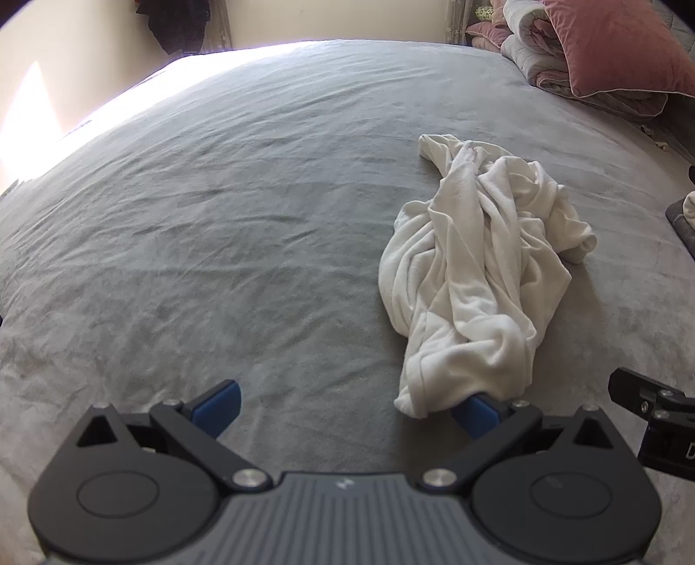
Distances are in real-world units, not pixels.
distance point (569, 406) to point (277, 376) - 0.179 meters
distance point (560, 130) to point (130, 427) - 0.649 meters
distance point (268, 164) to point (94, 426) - 0.327 meters
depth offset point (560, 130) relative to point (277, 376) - 0.227 meters
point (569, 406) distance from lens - 0.157 meters
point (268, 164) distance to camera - 0.333 meters
